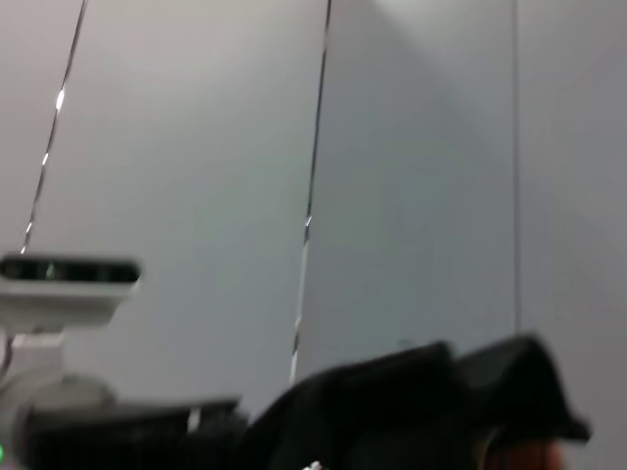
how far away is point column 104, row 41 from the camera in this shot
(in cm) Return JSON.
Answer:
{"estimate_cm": 82.5}
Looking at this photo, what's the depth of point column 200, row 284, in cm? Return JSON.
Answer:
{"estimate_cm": 84.4}
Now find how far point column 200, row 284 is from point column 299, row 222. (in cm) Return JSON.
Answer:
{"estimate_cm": 19.4}
